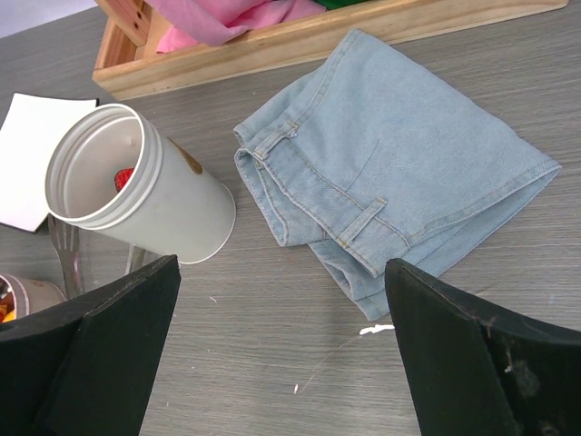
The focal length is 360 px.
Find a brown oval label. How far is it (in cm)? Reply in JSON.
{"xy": [192, 163], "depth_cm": 33.5}
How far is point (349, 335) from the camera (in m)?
0.33
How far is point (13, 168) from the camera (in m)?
0.55
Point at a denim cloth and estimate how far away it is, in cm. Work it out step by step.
Position in the image: (369, 163)
Edge pixels: (285, 245), (464, 96)
Size in the image = √((464 − 285)² + (245 − 96)²) = 233 px
Real size ≈ 22.1 cm
Depth = focal length × real size / size in the image = 360 × 22.1 / 233 = 34.1 cm
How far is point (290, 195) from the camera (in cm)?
35.4
